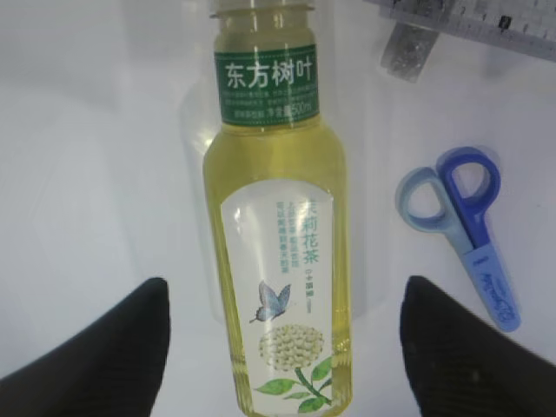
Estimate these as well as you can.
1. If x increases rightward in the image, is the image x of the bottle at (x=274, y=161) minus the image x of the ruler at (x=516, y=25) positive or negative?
negative
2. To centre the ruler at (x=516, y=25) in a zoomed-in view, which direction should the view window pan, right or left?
right
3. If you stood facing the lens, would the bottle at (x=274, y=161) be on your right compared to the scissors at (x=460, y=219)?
yes
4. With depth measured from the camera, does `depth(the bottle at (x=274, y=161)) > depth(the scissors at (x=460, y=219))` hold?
no
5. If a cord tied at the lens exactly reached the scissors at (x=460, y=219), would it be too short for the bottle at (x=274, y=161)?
no
